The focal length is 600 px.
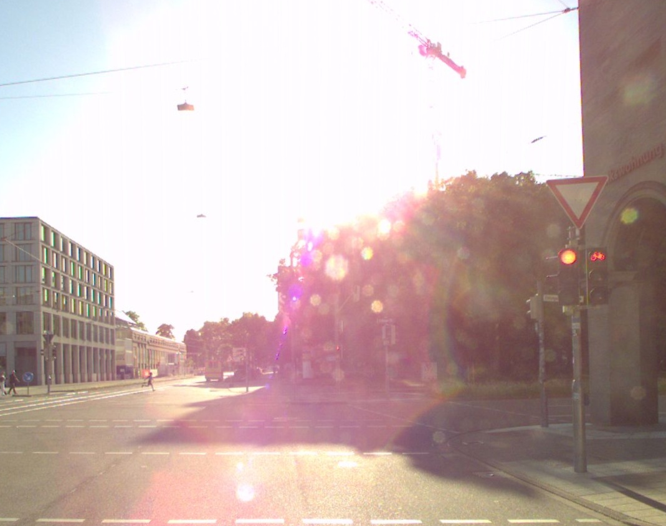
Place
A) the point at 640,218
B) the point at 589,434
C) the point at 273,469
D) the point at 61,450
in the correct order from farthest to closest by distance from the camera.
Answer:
the point at 640,218 > the point at 589,434 > the point at 61,450 > the point at 273,469

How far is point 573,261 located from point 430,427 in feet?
25.8

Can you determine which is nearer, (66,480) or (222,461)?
(66,480)

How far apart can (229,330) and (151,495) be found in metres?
69.4

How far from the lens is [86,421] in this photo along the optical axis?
56.5 feet

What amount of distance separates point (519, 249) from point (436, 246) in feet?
21.9

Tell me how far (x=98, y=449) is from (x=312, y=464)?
453 centimetres

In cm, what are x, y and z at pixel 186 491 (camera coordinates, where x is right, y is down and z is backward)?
(-189, 286, -720)

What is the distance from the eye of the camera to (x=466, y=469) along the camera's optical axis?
9.31 meters

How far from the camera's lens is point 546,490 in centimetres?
775

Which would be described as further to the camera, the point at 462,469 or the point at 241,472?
the point at 462,469

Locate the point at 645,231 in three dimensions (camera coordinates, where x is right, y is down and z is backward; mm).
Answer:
(6918, -567, -14775)

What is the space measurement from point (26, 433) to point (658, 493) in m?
13.1

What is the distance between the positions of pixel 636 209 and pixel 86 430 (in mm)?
13687

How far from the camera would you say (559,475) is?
847 centimetres

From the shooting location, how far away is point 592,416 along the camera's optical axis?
1464 centimetres

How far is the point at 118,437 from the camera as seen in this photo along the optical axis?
517 inches

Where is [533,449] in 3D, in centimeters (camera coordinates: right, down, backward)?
(354, 334, -1089)

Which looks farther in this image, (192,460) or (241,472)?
(192,460)

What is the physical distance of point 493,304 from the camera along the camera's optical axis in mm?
44864

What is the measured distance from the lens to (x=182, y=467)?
9.15 metres

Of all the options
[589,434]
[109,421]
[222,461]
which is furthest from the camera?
[109,421]

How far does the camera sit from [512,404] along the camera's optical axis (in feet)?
71.8
